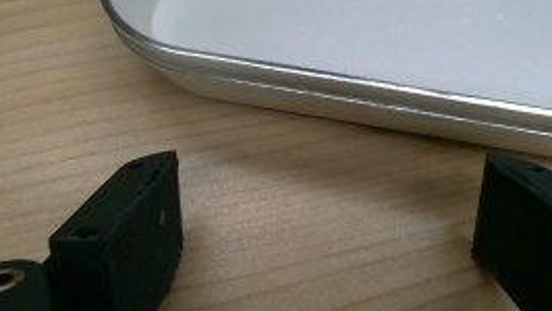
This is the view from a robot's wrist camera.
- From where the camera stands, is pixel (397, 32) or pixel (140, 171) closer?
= pixel (140, 171)
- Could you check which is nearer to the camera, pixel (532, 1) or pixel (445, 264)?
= pixel (445, 264)
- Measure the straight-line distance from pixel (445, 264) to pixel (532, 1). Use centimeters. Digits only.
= 9.1
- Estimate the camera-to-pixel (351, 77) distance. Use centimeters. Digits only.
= 9.6
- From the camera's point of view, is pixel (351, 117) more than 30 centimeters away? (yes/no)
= no
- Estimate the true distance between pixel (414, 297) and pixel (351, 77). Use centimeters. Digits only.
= 5.0
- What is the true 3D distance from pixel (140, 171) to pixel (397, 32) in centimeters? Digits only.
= 8.8
